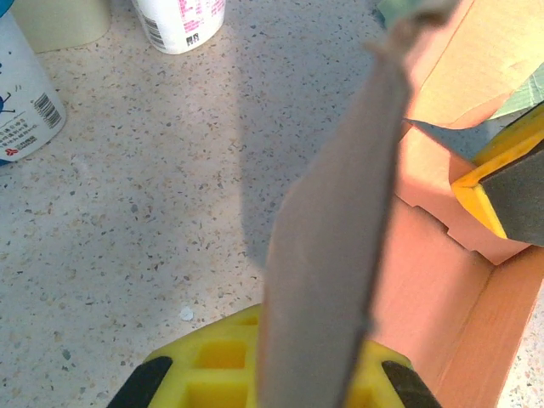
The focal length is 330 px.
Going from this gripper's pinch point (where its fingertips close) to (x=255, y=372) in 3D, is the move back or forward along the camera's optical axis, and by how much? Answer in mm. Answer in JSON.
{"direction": "back", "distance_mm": 34}

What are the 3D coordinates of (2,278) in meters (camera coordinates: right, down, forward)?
(-0.149, 0.041, 0.181)

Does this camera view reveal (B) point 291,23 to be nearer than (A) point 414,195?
No

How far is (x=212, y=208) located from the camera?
0.21 m

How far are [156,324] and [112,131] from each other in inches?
5.03

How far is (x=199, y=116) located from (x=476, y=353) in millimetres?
220

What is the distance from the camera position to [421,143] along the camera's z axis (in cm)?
18.6

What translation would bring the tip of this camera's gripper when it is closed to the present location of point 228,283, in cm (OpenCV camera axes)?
(-2.7, 1.3, 10.1)

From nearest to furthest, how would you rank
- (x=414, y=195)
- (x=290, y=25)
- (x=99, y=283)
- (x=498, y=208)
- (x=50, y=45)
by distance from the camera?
1. (x=498, y=208)
2. (x=99, y=283)
3. (x=414, y=195)
4. (x=50, y=45)
5. (x=290, y=25)

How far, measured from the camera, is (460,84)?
160 millimetres

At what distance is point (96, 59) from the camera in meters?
0.24

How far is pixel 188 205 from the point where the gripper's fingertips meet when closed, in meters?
0.13

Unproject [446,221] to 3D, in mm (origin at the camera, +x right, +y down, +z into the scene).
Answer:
(110, 11, 208)

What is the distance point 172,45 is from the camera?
23.3 centimetres

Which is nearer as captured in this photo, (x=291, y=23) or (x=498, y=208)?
(x=498, y=208)

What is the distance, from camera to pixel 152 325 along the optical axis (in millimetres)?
182

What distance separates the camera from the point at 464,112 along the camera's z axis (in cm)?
16.8

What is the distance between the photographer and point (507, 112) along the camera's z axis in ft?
0.84

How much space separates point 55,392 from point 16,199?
11.2 centimetres

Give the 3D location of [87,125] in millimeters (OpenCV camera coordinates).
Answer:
(-123, -52, 218)

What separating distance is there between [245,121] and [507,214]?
166mm

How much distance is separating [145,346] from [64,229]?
8.4 centimetres

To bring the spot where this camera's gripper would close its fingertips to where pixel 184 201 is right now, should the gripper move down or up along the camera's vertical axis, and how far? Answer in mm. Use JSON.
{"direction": "up", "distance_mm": 35}

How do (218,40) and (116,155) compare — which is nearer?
(116,155)

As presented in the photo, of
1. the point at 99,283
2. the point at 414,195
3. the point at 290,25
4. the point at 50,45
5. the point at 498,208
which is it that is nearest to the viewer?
the point at 498,208

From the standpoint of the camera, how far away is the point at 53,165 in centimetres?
20.6

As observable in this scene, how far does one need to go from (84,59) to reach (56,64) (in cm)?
1.9
